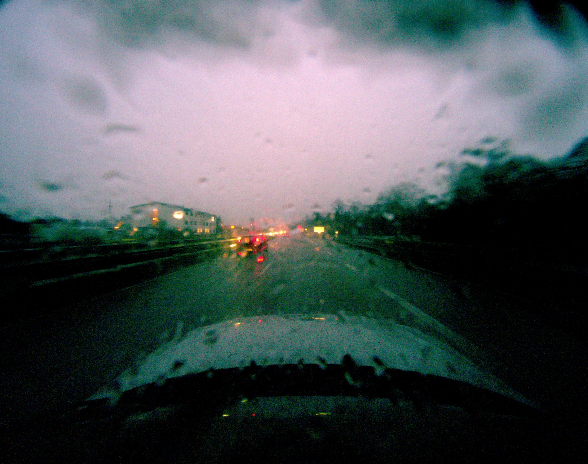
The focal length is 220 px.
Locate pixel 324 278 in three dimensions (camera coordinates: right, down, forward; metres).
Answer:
(0.88, 1.54, 7.22)

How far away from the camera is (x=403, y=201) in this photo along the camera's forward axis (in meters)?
32.2

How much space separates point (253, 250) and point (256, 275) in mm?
4909

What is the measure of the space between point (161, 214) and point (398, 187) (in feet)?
219

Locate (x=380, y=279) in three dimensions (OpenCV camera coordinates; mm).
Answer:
(2696, 1556, 7173)

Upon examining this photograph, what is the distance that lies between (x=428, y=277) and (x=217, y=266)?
8.59 metres

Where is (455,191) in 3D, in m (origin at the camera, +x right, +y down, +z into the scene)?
(17.90, -4.38, 25.03)

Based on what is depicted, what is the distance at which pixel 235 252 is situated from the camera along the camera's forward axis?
1260 cm

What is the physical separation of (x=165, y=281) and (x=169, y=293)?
1483mm

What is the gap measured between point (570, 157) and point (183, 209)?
82681 mm

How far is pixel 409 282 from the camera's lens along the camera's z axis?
264 inches

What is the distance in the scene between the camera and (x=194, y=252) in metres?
13.8

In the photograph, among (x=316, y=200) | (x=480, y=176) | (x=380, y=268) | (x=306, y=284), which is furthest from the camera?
(x=316, y=200)

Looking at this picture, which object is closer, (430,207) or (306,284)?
(306,284)

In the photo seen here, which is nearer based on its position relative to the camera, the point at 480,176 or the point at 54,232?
the point at 480,176

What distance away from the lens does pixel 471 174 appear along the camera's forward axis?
23.3 metres

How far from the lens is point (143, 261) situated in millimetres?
8605

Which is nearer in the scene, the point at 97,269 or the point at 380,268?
the point at 97,269

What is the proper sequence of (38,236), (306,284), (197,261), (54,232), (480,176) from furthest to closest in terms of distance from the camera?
(54,232), (38,236), (480,176), (197,261), (306,284)

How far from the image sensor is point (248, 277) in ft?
24.4

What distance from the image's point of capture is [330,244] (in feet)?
218

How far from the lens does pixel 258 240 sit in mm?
12884

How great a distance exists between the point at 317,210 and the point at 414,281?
6043cm
